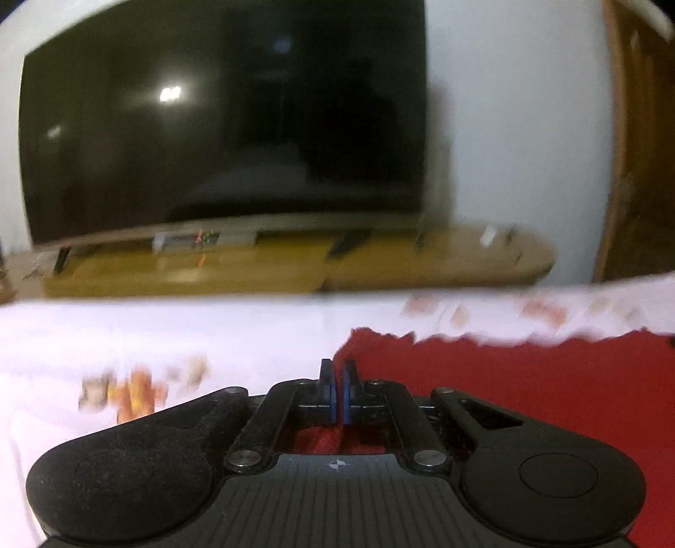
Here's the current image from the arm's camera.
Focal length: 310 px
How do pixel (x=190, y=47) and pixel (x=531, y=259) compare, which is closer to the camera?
pixel (x=190, y=47)
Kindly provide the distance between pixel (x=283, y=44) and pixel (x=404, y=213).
approximately 46.3 centimeters
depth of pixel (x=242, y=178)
approximately 62.6 centimeters
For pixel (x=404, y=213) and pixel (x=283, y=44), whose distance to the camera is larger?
pixel (x=404, y=213)
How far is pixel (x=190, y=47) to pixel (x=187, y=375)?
approximately 67.1 centimeters
